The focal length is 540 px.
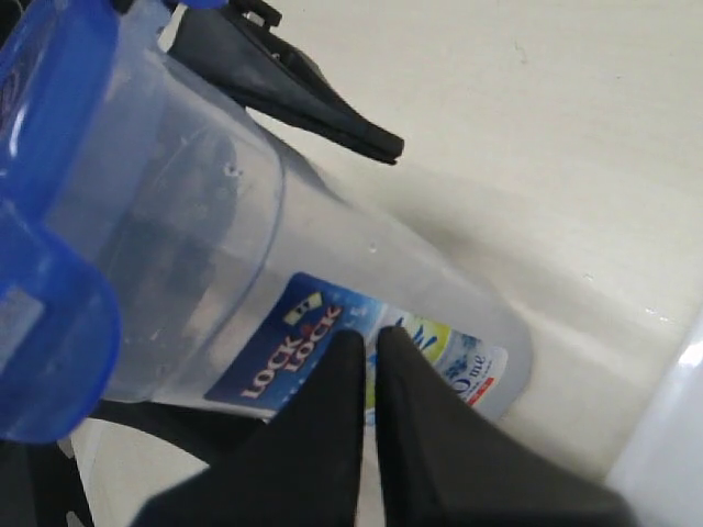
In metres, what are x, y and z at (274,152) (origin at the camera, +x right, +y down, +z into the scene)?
(-0.017, -0.020, 0.118)

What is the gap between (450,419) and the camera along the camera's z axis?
7.7 cm

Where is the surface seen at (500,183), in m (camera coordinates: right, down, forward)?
(0.065, -0.025, 0.233)

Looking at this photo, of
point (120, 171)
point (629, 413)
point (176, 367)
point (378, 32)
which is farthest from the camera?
point (378, 32)

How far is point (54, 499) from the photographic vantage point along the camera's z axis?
1.232 feet

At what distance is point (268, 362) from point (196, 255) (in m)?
0.035

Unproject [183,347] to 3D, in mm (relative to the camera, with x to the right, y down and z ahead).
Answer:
(-34, 21, 110)

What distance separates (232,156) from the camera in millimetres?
107

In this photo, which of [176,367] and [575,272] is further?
[575,272]

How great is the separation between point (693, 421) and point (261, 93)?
0.153 metres

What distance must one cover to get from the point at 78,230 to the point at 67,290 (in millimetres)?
15

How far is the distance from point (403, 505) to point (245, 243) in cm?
5.7

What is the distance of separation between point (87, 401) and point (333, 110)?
0.323ft

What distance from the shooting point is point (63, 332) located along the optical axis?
0.076 metres

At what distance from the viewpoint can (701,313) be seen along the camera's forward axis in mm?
163

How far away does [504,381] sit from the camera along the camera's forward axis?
0.183 m

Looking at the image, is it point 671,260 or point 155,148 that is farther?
point 671,260

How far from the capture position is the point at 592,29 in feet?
0.762

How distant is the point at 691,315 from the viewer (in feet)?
0.548

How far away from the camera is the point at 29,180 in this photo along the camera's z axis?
0.078 metres

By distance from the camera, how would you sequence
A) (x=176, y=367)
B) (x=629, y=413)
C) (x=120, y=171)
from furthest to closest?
(x=629, y=413), (x=176, y=367), (x=120, y=171)

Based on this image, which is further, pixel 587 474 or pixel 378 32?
pixel 378 32

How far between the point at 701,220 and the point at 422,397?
0.141 m
